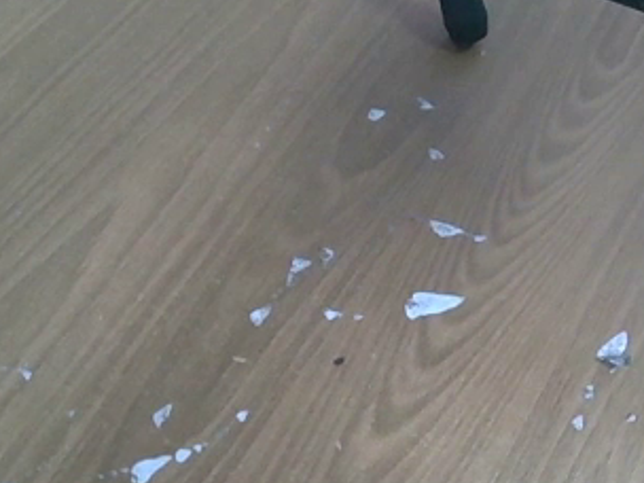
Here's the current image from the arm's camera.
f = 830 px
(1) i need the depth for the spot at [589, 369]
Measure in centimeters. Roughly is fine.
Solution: 30
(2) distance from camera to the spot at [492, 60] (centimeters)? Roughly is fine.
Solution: 38
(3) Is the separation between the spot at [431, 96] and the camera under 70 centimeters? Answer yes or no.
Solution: yes
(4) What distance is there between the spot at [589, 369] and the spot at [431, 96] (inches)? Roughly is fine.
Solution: 5
